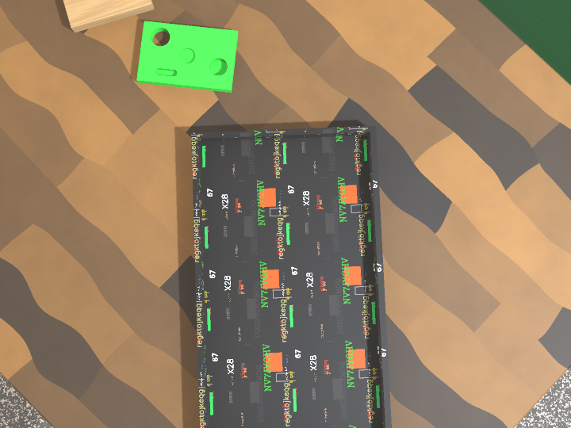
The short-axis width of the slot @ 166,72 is 0.007 m.
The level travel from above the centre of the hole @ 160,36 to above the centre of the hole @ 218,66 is 0.066 m.
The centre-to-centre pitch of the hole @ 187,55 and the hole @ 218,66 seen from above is 0.033 m.
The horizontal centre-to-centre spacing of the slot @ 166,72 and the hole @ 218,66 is 0.053 m.
